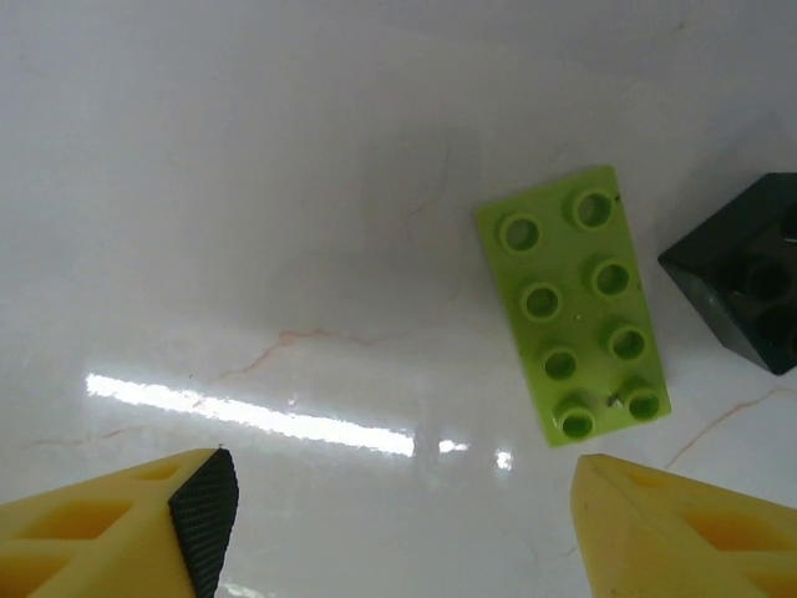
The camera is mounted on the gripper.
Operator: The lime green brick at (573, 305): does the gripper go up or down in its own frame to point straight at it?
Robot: Up.
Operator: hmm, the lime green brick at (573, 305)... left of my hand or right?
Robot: Right.
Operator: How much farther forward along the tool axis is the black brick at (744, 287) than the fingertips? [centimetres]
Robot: 2 centimetres.
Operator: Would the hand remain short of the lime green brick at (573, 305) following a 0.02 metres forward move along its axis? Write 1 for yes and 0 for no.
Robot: 1
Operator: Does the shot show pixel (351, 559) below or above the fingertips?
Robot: Below.
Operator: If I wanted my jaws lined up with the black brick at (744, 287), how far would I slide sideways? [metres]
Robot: 0.07 metres to the right.
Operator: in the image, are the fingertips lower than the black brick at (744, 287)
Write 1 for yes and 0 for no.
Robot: 1.
